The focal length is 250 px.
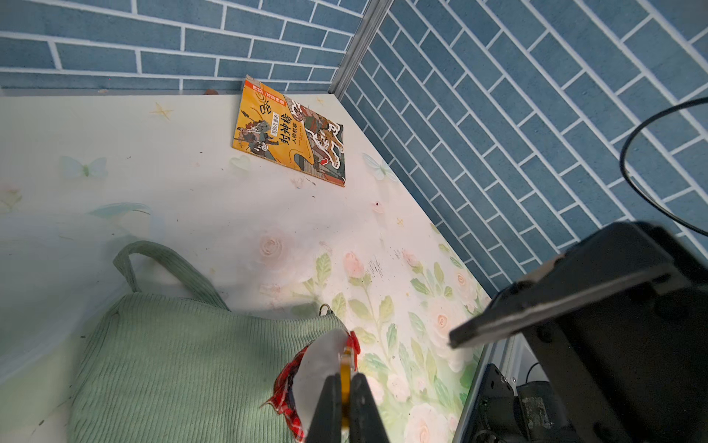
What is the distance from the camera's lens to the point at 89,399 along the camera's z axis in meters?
0.214

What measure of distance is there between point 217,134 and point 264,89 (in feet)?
0.488

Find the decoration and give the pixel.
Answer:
(322, 368)

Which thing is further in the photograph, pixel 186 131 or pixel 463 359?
pixel 463 359

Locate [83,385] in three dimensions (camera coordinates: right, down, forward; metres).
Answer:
(-0.232, 0.122, 0.218)

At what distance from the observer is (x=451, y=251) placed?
2.106 feet

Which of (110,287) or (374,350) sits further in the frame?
(374,350)

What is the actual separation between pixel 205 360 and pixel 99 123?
0.327 metres

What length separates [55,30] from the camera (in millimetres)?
299

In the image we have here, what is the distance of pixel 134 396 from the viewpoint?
230 mm

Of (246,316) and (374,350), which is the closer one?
(246,316)

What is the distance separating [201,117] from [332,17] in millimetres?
356

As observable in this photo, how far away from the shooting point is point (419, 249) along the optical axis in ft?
1.878

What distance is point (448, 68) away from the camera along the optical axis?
21.43 inches

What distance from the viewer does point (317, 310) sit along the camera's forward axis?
0.371 metres

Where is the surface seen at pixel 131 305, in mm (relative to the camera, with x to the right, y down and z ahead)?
(-215, 63, 248)

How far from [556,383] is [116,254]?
0.392m

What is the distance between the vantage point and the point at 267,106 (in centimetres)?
49.3

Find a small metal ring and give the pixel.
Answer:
(326,308)
